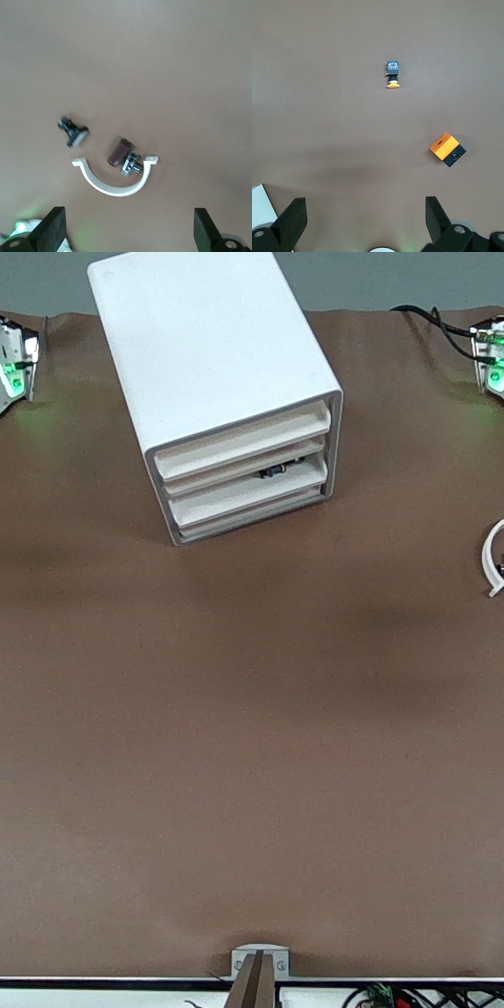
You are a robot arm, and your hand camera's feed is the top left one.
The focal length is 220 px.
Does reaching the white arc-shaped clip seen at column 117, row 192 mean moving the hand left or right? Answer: I'm going with left.
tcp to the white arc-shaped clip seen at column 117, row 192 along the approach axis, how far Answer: Still 34.2 centimeters.
